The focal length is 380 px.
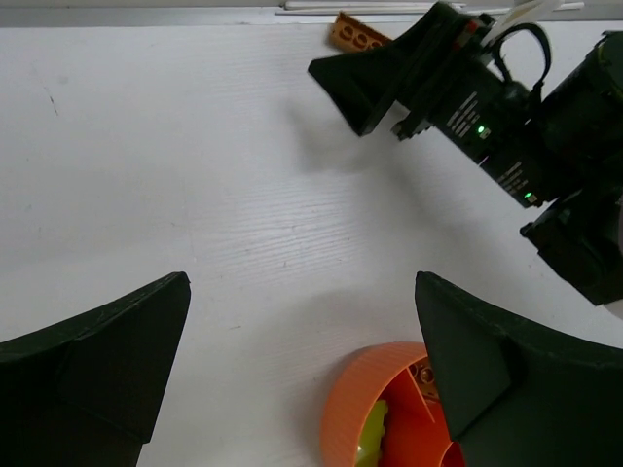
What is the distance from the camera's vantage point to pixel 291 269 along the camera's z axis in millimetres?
334

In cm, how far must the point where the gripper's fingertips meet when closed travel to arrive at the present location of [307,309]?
18.9

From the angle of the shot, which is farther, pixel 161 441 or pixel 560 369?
pixel 161 441

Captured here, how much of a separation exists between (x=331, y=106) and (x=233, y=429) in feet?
0.986

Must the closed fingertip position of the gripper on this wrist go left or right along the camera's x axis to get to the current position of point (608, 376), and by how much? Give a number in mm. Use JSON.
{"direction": "right", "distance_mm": 47}

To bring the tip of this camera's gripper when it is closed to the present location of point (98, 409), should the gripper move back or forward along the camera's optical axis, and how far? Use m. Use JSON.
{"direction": "back", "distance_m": 0.061}

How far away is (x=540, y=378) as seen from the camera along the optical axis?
0.068 m

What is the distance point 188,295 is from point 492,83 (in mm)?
250

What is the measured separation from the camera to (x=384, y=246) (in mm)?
364

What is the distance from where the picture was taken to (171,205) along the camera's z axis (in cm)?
31.3

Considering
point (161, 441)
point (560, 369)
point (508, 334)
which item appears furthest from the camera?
point (161, 441)

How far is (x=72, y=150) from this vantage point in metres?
0.298

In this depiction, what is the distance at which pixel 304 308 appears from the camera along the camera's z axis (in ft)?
1.092

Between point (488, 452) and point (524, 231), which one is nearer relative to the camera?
point (488, 452)

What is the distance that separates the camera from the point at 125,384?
101 mm

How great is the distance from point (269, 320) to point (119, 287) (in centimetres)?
12.1

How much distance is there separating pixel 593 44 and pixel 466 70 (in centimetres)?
37.2

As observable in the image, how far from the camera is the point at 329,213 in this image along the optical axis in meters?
0.353

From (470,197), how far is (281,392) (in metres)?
0.272

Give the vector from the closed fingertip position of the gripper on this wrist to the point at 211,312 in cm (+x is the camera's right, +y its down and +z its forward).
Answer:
(-7.8, 4.4, 16.0)

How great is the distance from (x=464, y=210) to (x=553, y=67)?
24.3 centimetres

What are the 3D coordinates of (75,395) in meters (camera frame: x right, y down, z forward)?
(-0.051, 0.033, 0.080)

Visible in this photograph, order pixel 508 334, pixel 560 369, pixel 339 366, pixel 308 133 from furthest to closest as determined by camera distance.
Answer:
pixel 308 133, pixel 339 366, pixel 508 334, pixel 560 369

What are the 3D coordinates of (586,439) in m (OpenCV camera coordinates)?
(0.044, 0.032, 0.061)

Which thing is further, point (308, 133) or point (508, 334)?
point (308, 133)

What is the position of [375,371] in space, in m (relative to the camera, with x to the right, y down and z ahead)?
(0.043, 0.093, 0.268)

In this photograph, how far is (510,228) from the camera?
16.22 inches
